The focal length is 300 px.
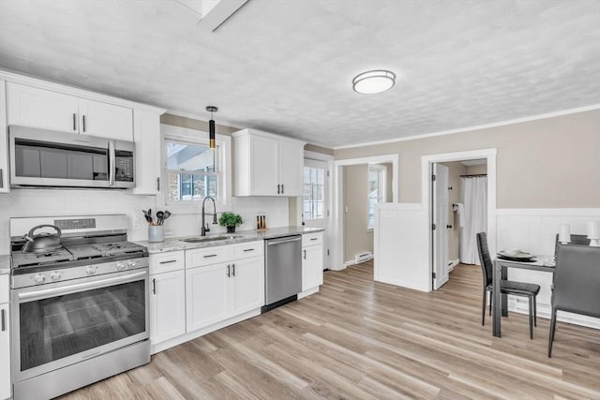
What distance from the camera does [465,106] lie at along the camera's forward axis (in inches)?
125

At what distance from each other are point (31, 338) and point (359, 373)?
232 cm

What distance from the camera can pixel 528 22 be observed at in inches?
66.2

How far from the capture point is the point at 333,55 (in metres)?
2.09

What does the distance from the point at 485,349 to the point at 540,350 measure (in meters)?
0.48

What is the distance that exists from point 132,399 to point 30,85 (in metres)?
2.41

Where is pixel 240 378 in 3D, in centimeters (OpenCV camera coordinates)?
(-46, 138, 229)

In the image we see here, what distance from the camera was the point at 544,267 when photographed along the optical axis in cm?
277

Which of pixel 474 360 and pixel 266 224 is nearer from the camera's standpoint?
pixel 474 360

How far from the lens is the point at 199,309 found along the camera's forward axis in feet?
9.41

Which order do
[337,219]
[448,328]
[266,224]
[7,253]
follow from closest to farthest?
[7,253] → [448,328] → [266,224] → [337,219]

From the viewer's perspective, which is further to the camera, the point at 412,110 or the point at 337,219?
the point at 337,219

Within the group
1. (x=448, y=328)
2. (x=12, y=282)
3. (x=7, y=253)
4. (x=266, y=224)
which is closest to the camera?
(x=12, y=282)

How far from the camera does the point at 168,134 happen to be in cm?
338

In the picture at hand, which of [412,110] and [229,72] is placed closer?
[229,72]

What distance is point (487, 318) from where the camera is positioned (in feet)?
11.2

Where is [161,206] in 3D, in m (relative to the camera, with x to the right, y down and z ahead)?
(-1.52, 0.07, 3.27)

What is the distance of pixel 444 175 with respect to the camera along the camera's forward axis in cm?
484

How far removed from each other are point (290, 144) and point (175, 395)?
3.19 metres

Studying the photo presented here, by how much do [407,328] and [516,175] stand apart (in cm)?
233

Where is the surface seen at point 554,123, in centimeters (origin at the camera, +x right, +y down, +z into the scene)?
(293, -89, 343)

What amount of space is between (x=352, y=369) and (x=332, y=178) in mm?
3631

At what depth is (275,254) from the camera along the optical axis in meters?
3.61
